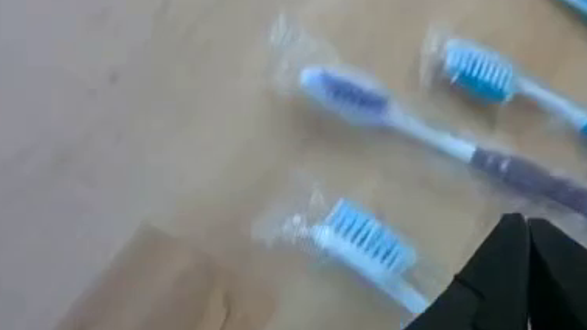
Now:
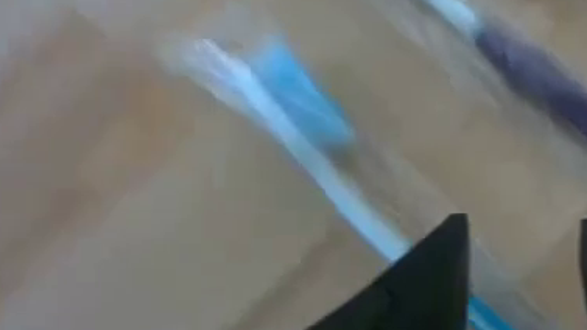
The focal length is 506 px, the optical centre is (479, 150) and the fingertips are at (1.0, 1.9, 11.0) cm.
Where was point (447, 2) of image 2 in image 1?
[451, 143]
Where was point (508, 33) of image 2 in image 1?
[496, 153]
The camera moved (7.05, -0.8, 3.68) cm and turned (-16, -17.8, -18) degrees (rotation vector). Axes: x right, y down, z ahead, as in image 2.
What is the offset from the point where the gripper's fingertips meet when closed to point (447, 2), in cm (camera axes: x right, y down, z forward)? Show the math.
Same point in image 1: (451, 143)
Lens distortion: small
Without the rotation = (451, 143) rotated by (16, 17.8, 18) degrees = (639, 13)
Disparity in x = 639 - 447 = 192 px
Pixels from centre = 639 - 479 = 160 px
Depth = (focal length × move right - pixels from centre × move ahead) / disparity = (506 × 7.05 - 160 × 3.68) / 192 = (3567.3 - 588.8) / 192 = 2978.5 / 192 = 15.5 cm
Right of the camera = (x - centre x) × depth / focal length = (447 - 479) × 15.5 / 506 = -1.0 cm
Down from the camera = (y - centre y) × depth / focal length = (2 - 150) × 15.5 / 506 = -4.5 cm
From the fingertips = (right, down, depth) - fingertips = (-1.0, -4.5, 15.5) - (1.0, 1.9, 11.0) = (-2.0, -6.4, 4.5) cm
If I closed now, would that point be between the fingertips? no
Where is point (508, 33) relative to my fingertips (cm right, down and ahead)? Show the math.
Same point in image 1: (496, 153)
Lens distortion: small
Without the rotation = (496, 153) rotated by (16, 17.8, 18) degrees = (684, 37)
Disparity in x = 684 - 508 = 176 px
Pixels from centre = 684 - 479 = 205 px
Depth = (focal length × move right - pixels from centre × move ahead) / disparity = (506 × 7.05 - 205 × 3.68) / 176 = (3567.3 - 754.4) / 176 = 2812.9 / 176 = 16.0 cm
Right of the camera = (x - centre x) × depth / focal length = (508 - 479) × 16.0 / 506 = 0.9 cm
Down from the camera = (y - centre y) × depth / focal length = (33 - 150) × 16.0 / 506 = -3.7 cm
From the fingertips = (right, down, depth) - fingertips = (0.9, -3.7, 16.0) - (1.0, 1.9, 11.0) = (-0.1, -5.6, 5.0) cm
If I closed now, would that point be between the fingertips? no
